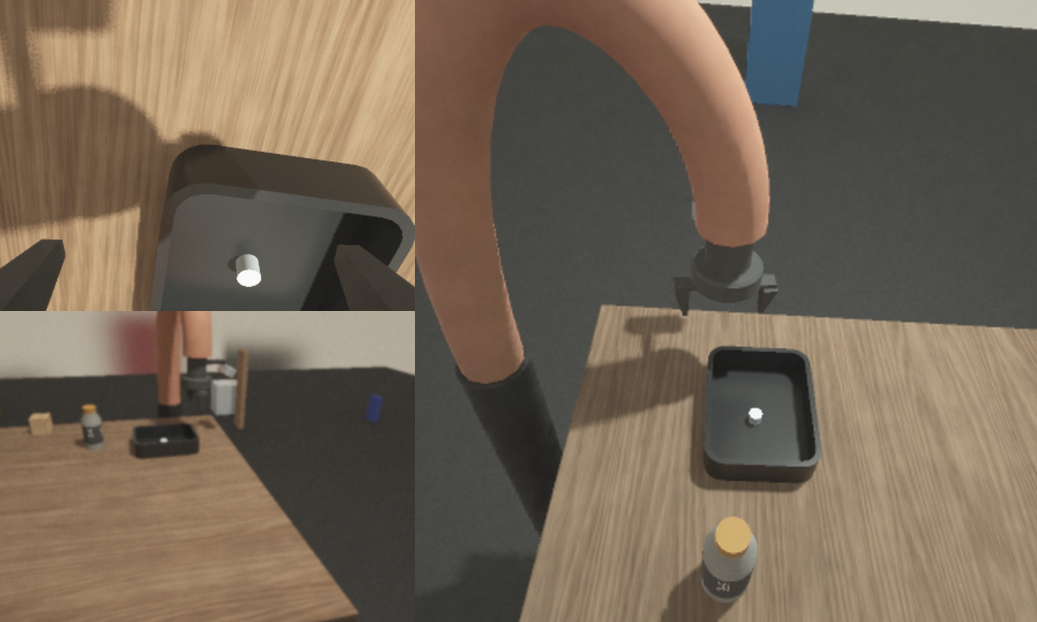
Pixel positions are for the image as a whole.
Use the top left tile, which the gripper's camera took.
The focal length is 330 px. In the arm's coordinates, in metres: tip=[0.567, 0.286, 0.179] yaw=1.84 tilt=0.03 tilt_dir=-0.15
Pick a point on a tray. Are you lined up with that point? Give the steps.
Tray: at (271, 237)
Going straight down, the gripper lands at: (202, 128)
Error right in the picture ≈ 0.047 m
Error up in the picture ≈ -0.078 m
Picture right, in the arm's axes = (cos(yaw), sin(yaw)) = (cos(1.84), sin(1.84)) = (-0.266, 0.964)
Picture up, in the arm's axes = (-sin(yaw), cos(yaw)) = (-0.964, -0.266)
Move = error right × picture right + error up × picture up = 0.047 × (-0.266, 0.964) + (-0.078) × (-0.964, -0.266) = (0.063, 0.066) m
New position = tip + move = (0.567, 0.286) + (0.063, 0.066) = (0.630, 0.352) m
Length of the move = √(0.063² + 0.066²) = 0.091 m
Lined up (within 0.02 m)? 0.091 ≥ 0.02, so no
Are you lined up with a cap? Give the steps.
Cap: at (248, 269)
Going straight down, the gripper lands at: (202, 128)
Error right in the picture ≈ 0.031 m
Error up in the picture ≈ -0.094 m
Picture right, in the arm's axes = (cos(yaw), sin(yaw)) = (cos(1.84), sin(1.84)) = (-0.266, 0.964)
Picture up, in the arm's axes = (-sin(yaw), cos(yaw)) = (-0.964, -0.266)
Move = error right × picture right + error up × picture up = 0.031 × (-0.266, 0.964) + (-0.094) × (-0.964, -0.266) = (0.082, 0.055) m
New position = tip + move = (0.567, 0.286) + (0.082, 0.055) = (0.649, 0.341) m
Length of the move = √(0.082² + 0.055²) = 0.099 m
Lined up (within 0.02 m)? 0.099 ≥ 0.02, so no
